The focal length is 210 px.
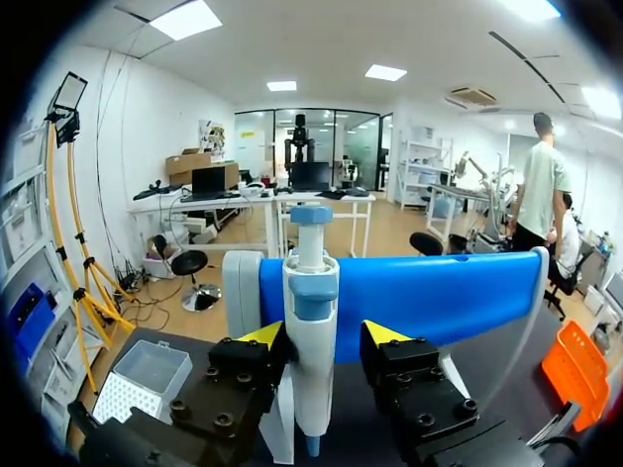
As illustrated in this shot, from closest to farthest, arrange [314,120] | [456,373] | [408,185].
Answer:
[456,373] → [408,185] → [314,120]

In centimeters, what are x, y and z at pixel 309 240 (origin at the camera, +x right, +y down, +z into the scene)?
(-0.1, 0.3, 8.5)

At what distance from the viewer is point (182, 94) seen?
7.838 feet

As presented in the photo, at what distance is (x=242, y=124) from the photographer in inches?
194.03

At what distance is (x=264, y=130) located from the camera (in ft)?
16.53

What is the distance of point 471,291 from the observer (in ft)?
0.38

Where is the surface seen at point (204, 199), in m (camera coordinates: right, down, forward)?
(-0.884, -0.290, 1.567)

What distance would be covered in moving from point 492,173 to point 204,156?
452.5cm

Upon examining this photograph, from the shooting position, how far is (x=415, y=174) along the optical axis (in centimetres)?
391.2

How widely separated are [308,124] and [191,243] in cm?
426.5

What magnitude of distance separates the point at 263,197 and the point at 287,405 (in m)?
1.50

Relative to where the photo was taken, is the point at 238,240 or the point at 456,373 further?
the point at 238,240

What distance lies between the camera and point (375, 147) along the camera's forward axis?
206.74 inches

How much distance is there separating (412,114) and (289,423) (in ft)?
16.18

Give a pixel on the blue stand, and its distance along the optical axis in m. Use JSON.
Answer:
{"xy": [431, 293], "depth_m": 0.116}

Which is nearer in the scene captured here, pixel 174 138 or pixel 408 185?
pixel 174 138

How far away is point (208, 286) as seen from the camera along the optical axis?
1.67m

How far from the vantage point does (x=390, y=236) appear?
9.087 feet
